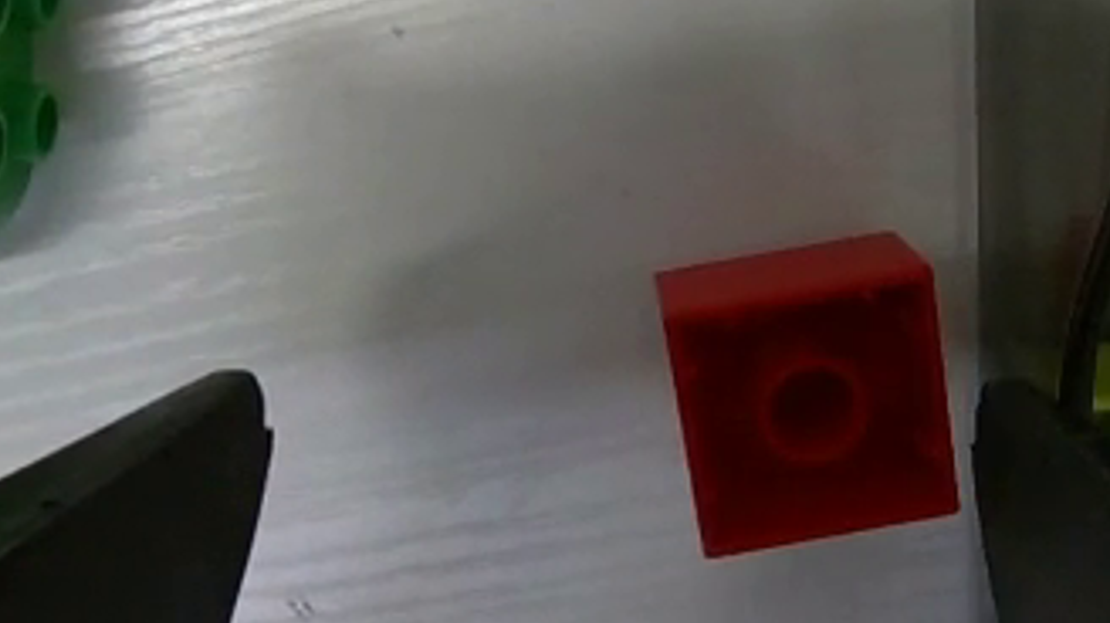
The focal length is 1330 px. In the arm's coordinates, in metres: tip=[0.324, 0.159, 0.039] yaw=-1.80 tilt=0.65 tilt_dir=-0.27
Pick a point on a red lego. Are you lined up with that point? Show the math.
Red lego: at (807, 353)
Spot straight below the gripper: (617, 340)
Error right in the image ≈ 0.023 m
Error up in the image ≈ 0.004 m
Image right, in the arm's axes = (cos(yaw), sin(yaw)) = (cos(-1.80), sin(-1.80)) = (-0.227, -0.974)
Image up, in the arm's axes = (-sin(yaw), cos(yaw)) = (0.974, -0.227)
Move = error right × image right + error up × image up = 0.023 × (-0.227, -0.974) + 0.004 × (0.974, -0.227) = (-0.001, -0.023) m
Goal = tip + move = (0.324, 0.159) + (-0.001, -0.023) = (0.323, 0.136) m
Distance to move = √((-0.001)² + (-0.023)²) = 0.023 m
Lined up (within 0.02 m)? 0.023 ≥ 0.02, so no
